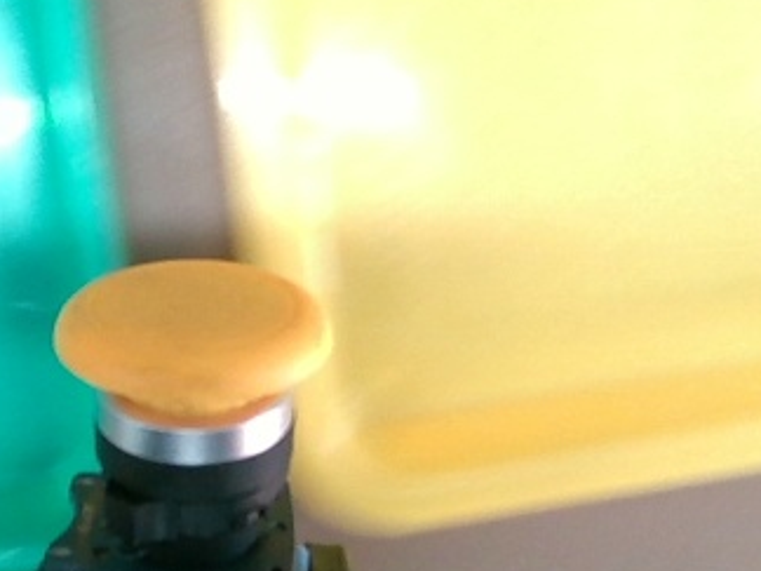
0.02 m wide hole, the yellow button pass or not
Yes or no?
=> No.
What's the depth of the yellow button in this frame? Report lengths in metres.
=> Roughly 0.134 m from the viewpoint.
